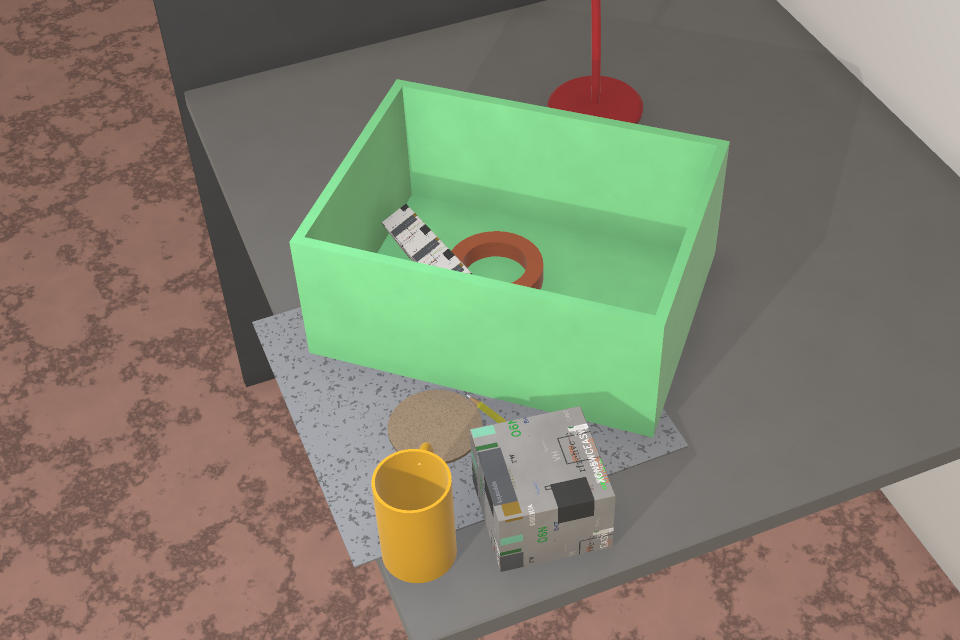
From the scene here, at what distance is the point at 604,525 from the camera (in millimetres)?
1284

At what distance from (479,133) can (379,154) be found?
124mm

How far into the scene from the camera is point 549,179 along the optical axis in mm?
1596

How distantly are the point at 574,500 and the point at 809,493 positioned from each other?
0.268 m

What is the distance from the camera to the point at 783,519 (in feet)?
4.441

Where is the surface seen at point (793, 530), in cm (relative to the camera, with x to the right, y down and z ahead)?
(48.8, 32.8, 207.3)

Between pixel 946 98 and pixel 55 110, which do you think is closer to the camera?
pixel 946 98

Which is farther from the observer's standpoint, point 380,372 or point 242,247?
point 242,247

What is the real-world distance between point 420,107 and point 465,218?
155 mm

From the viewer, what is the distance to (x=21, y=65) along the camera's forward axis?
301.7 centimetres

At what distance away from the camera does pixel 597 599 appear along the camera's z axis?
78.65 inches

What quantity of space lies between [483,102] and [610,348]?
0.375m

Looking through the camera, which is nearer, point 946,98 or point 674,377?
point 674,377

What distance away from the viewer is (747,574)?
2.020 metres

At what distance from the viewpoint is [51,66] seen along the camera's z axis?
9.877ft

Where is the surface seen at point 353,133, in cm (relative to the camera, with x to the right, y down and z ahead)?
(-17.0, -25.1, 179.2)

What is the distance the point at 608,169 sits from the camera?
1.554 metres
